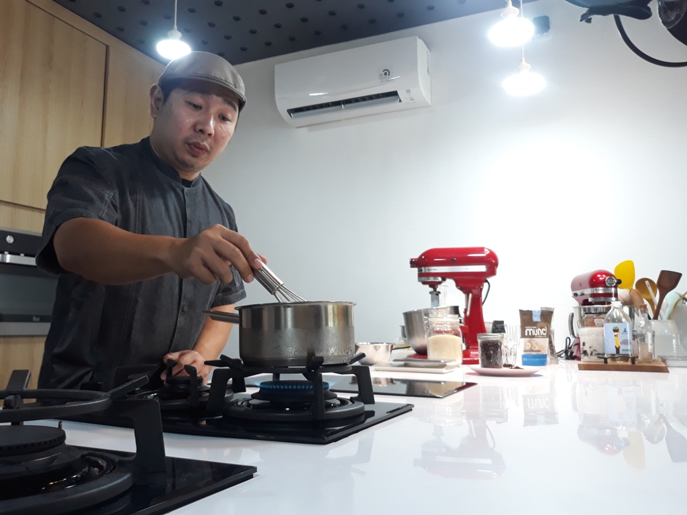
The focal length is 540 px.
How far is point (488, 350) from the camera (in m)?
1.38
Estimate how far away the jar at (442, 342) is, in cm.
176.0
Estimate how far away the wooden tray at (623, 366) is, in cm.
158.8
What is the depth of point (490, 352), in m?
1.38
